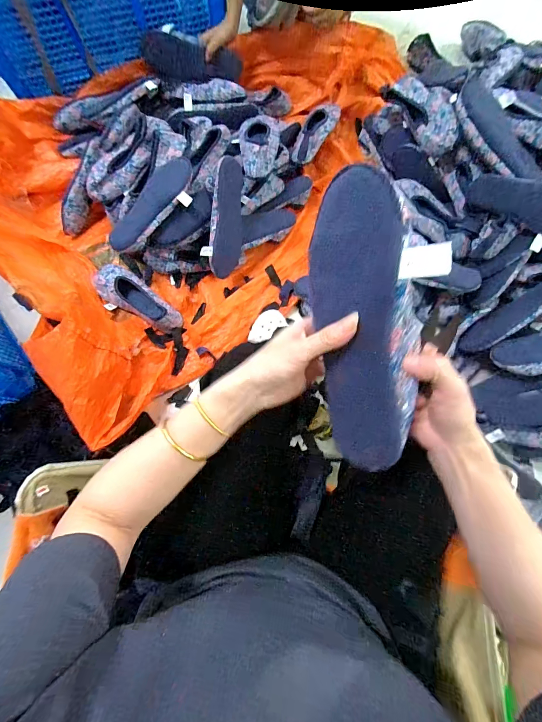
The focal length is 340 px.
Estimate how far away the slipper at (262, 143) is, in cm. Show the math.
Edge pixels: (259, 115), (259, 178)
Physical span across the view ≈ 16.0 cm
Span in pixels = 178 - 115 = 63 px
Depth = focal length · physical span / span in pixels = 340 · 16.0 / 63 = 86.3 cm
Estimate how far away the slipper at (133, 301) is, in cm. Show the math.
Edge pixels: (98, 269), (172, 332)
Physical span across the view ≈ 24.5 cm
Span in pixels = √((172 - 98)² + (332 - 269)²) = 97 px
Depth = focal length · physical span / span in pixels = 340 · 24.5 / 97 = 85.9 cm
